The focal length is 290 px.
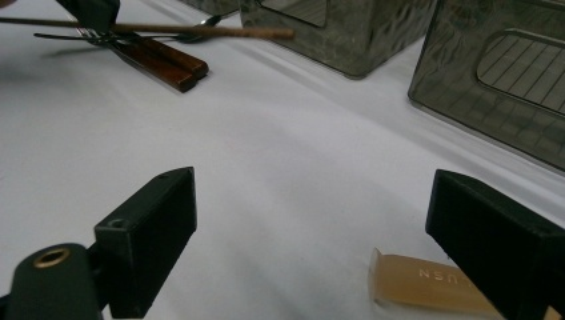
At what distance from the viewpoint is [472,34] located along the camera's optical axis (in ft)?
0.498

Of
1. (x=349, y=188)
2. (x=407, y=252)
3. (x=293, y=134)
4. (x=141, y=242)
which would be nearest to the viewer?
(x=141, y=242)

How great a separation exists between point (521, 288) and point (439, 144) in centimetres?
12.9

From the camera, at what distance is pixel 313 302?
12.4cm

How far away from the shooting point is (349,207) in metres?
0.153

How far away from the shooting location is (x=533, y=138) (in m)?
0.158

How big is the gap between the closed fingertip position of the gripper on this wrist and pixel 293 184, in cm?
5.3

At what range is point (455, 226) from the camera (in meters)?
0.082

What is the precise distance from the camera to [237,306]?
0.125 m

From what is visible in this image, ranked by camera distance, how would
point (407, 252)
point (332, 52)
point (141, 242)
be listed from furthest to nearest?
point (332, 52) > point (407, 252) > point (141, 242)

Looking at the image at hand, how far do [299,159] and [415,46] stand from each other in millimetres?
166

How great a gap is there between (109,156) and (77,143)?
32 millimetres

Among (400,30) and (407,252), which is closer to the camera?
(407,252)

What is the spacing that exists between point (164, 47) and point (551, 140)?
0.287 m

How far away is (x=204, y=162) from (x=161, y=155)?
31 mm

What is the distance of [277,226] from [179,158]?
0.266 feet

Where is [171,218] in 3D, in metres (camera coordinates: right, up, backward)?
(-0.029, -0.015, -0.076)

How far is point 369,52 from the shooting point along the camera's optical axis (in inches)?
8.46

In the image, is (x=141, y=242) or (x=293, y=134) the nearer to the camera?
(x=141, y=242)

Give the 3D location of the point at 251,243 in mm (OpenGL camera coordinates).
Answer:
(-15, -41, -144)

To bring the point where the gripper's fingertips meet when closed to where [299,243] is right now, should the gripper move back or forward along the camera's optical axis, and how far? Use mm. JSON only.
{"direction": "forward", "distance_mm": 29}

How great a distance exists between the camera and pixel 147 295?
6.5 centimetres

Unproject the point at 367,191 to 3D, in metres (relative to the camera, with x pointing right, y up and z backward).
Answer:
(0.047, -0.017, -0.159)

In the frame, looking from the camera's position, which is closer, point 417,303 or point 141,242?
point 141,242

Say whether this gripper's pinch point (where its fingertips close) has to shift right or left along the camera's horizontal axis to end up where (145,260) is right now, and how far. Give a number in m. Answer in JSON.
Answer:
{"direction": "left", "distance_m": 0.039}

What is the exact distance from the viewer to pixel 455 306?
11.2 cm

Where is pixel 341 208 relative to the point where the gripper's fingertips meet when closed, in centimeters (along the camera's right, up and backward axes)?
(2.3, -1.7, -4.0)
